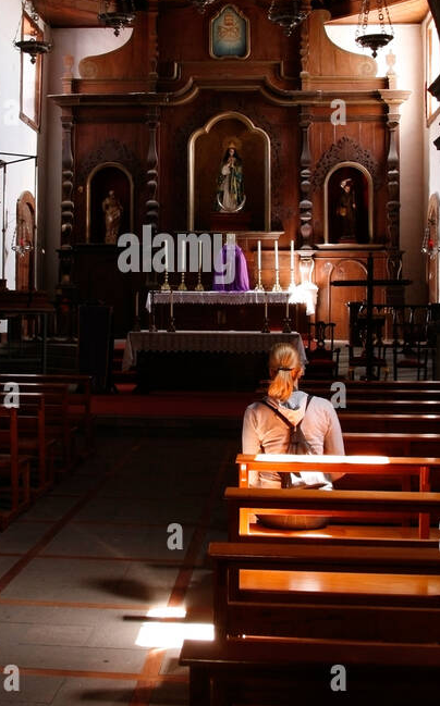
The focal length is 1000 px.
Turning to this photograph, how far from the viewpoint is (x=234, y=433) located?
9.95 m

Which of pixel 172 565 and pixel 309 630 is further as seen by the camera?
pixel 172 565

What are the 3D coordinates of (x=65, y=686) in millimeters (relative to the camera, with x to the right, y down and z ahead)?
(-574, 1240, 3768)

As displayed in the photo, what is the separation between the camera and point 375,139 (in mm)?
18648

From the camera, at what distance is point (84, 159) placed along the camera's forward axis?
18845 mm

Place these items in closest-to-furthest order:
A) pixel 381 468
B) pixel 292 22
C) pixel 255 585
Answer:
pixel 255 585 → pixel 381 468 → pixel 292 22

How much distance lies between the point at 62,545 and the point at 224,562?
300cm

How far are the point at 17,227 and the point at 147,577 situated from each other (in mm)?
13397

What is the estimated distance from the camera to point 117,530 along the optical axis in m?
6.14

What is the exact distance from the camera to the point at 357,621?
2.80m

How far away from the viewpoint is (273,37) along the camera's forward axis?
18954 millimetres

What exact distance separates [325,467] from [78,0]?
16.8 meters

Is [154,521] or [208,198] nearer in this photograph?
[154,521]

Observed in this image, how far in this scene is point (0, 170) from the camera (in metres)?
16.8

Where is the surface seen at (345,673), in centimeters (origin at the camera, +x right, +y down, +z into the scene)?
(26, 65, 209)

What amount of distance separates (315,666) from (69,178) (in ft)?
57.5

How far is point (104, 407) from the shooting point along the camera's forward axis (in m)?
11.0

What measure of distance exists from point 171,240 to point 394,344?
7344 mm

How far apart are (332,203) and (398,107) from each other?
216 cm

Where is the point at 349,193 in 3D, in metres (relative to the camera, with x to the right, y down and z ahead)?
(2.40, -2.98, 18.66)

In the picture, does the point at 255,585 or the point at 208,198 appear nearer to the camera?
the point at 255,585

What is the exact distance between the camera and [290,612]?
2.83 meters

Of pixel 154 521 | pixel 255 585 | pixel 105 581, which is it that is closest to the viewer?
pixel 255 585
